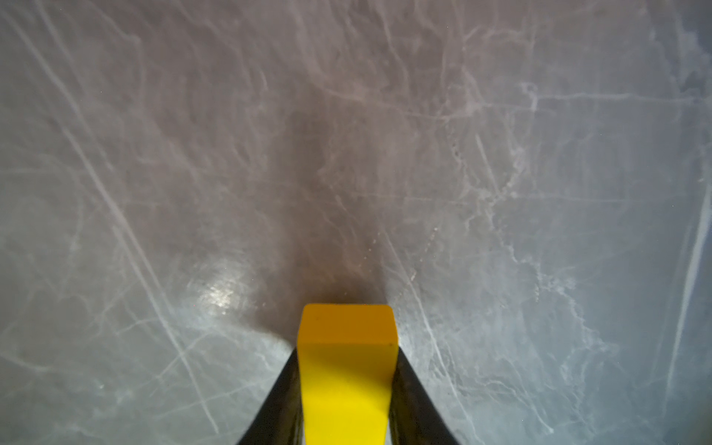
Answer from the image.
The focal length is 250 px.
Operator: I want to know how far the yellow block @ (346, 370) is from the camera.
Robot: 8.2 cm.
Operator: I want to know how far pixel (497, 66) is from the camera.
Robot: 7.6 cm.
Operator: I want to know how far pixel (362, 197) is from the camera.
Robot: 8.3 cm.
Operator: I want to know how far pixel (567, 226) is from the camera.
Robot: 9.7 cm.
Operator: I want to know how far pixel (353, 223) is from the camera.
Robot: 8.6 cm.
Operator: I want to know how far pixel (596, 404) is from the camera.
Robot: 13.5 cm.
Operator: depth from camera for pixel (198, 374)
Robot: 9.7 cm.
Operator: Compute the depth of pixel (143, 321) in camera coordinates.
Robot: 8.7 cm.
